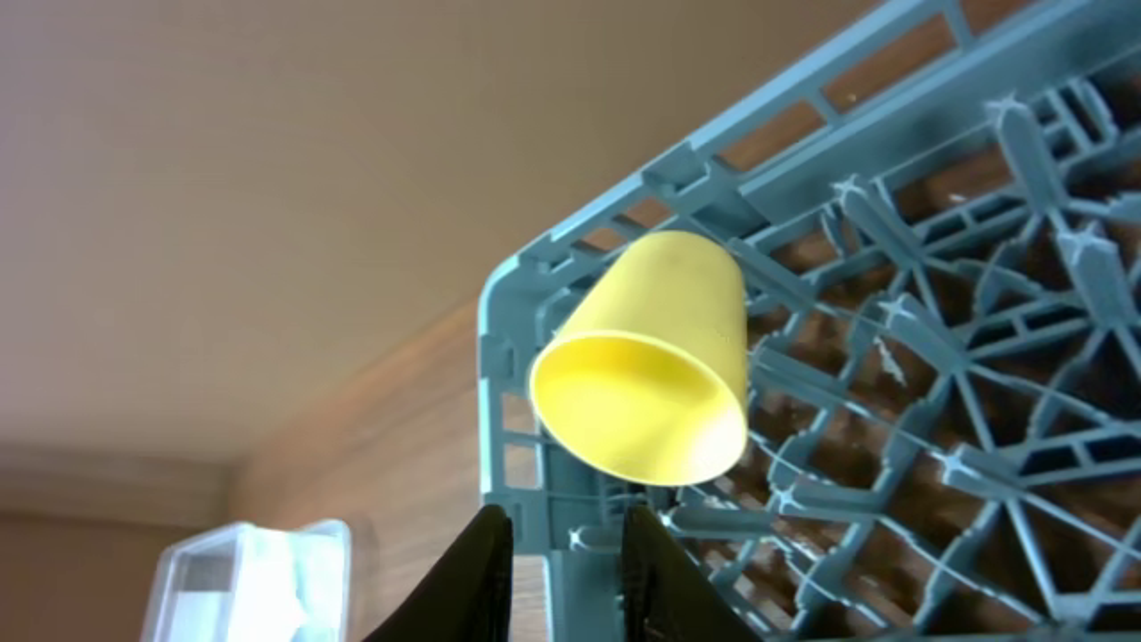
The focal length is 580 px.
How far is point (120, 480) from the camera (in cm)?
96.6
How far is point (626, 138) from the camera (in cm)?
39.9
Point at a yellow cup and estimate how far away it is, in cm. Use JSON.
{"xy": [639, 373], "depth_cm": 21.5}
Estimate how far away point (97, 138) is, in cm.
36.3
